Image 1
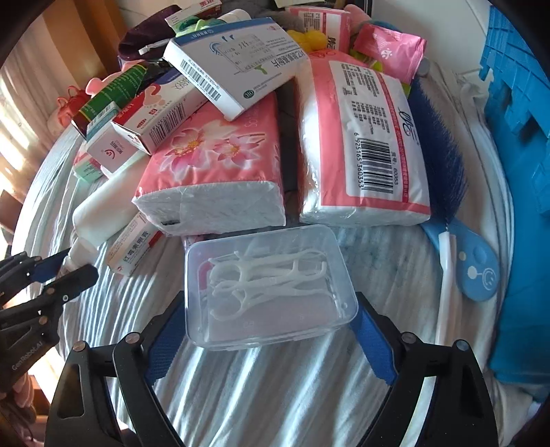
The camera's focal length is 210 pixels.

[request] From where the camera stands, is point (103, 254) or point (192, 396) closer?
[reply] Point (192, 396) is in front.
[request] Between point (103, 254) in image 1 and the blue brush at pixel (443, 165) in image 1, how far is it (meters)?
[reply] About 0.324 metres.
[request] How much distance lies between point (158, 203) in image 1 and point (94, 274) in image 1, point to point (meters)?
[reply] 0.088 metres or so.
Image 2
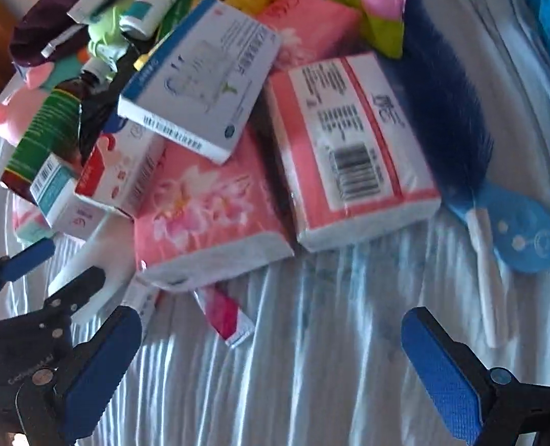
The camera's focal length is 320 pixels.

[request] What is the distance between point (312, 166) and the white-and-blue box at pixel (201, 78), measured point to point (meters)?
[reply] Around 0.084 metres, point to point.
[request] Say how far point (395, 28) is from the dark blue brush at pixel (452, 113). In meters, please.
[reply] ~0.088 metres
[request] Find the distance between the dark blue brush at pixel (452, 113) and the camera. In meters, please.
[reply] I'd say 0.197 metres.
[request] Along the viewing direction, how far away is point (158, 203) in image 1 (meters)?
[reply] 0.109 metres or so.
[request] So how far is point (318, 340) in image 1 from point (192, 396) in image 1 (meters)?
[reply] Estimated: 0.096 metres.
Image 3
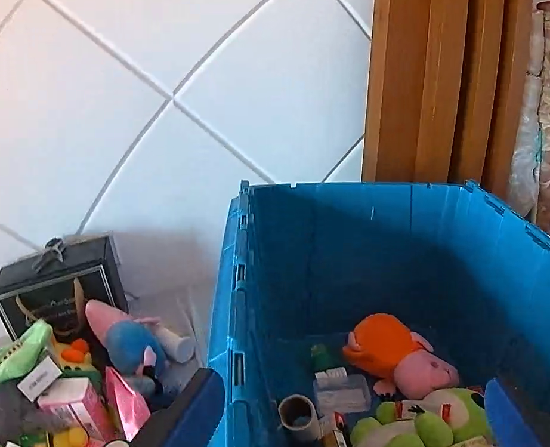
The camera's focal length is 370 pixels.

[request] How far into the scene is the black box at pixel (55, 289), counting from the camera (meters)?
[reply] 0.595 metres or so.
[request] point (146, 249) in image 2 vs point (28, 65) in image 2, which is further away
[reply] Farther: point (28, 65) in image 2
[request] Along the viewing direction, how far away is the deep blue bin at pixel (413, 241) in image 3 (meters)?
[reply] 0.604 metres or so.
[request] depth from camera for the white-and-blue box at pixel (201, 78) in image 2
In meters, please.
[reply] Roughly 0.169 metres.
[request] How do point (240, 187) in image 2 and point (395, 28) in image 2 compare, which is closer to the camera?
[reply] Point (240, 187) in image 2 sits closer.
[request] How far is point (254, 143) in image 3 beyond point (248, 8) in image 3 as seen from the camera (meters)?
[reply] Something like 0.125 metres.
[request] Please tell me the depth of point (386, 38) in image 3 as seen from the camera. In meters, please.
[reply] The camera is 0.676 metres from point (386, 38) in image 3.
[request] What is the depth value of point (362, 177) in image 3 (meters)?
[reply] It's roughly 0.857 metres from the lens.
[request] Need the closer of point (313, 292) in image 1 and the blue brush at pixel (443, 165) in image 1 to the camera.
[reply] Point (313, 292) in image 1 is closer to the camera.
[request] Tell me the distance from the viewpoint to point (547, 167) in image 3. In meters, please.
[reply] I'd estimate 0.931 metres.
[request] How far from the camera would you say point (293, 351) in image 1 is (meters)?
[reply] 0.115 metres from the camera.
